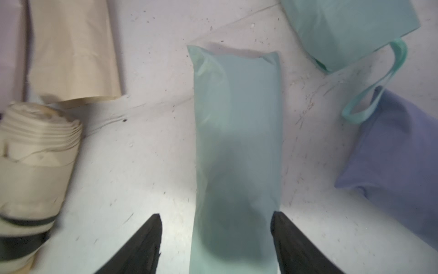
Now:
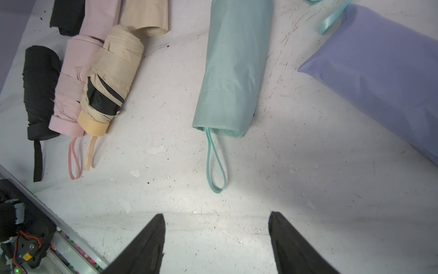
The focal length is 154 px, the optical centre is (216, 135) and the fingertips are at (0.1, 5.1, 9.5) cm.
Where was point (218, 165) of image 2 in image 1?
out of view
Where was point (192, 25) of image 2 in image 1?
[162, 89]
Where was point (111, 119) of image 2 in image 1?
[36, 252]
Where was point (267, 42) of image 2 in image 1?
[280, 131]
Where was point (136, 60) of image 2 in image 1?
[69, 155]
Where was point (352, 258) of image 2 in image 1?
out of view
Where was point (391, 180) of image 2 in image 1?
out of view
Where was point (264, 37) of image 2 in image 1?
[280, 129]
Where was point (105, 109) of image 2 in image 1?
[19, 251]
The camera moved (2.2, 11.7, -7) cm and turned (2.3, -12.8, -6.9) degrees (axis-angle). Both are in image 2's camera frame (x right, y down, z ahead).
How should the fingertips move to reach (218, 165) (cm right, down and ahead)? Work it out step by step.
Same point in image 1: out of view, so can't triangulate
Depth ≈ 19.7 cm
Right of the camera ≈ 0.3 cm
Down from the camera ≈ 3.6 cm
From the fingertips = (right, down, depth) - fingertips = (0.3, 3.6, 19.7) - (0.1, 5.1, 9.5) = (0.2, -1.5, 10.2) cm
Is that point where the fingertips would close? no
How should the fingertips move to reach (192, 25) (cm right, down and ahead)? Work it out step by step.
Same point in image 1: (162, 89)
Lens distortion: small, but non-square pixels can throw off triangulation
Depth ≈ 23.9 cm
Right of the camera ≈ -3.6 cm
Down from the camera ≈ -15.9 cm
From the fingertips = (right, down, depth) - fingertips = (-3.6, -15.9, 23.9) - (0.1, 5.1, 9.5) = (-3.7, -21.0, 14.4) cm
Is that point where the fingertips would close? no
